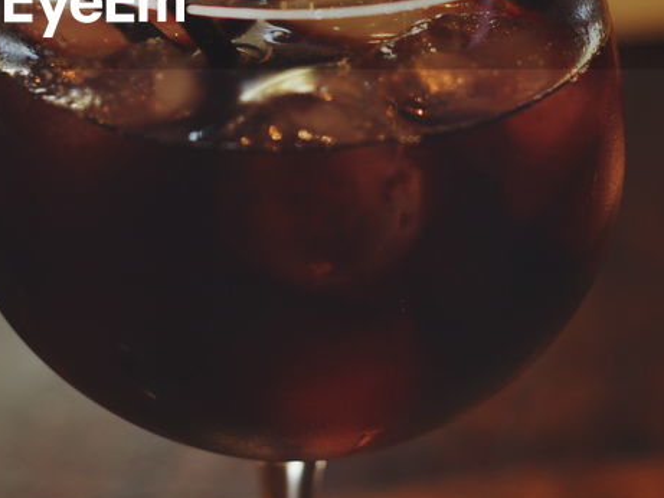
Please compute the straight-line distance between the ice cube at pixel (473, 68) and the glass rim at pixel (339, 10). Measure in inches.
1.5 in
